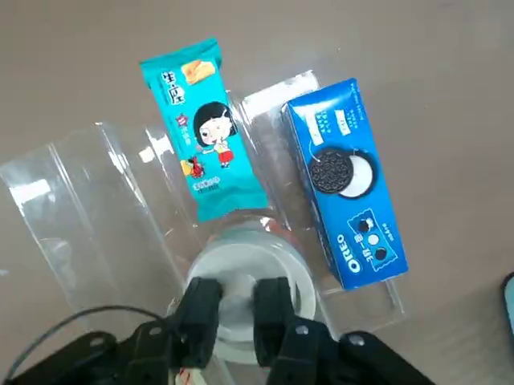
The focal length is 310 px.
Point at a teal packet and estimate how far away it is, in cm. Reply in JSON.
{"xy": [185, 80], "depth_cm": 21.2}
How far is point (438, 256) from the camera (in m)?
0.362
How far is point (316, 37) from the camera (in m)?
0.326
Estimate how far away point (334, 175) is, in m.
0.262
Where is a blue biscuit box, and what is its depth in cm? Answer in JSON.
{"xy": [338, 160], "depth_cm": 26.1}
